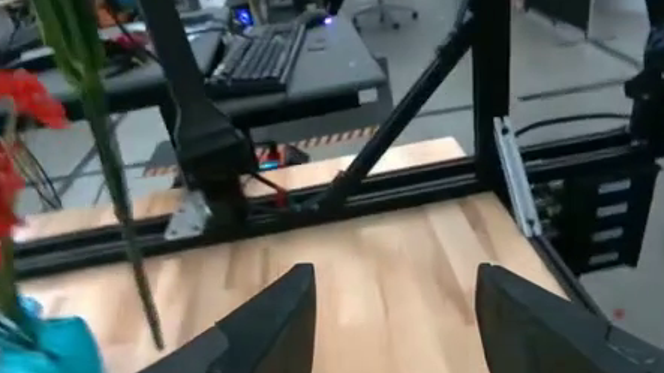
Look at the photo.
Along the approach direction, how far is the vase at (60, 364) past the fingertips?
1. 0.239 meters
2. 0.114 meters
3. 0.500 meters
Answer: 1
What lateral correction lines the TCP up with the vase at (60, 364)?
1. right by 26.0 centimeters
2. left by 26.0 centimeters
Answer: 2
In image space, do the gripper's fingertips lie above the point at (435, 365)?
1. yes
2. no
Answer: 1
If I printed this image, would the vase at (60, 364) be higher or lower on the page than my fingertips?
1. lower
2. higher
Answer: 1
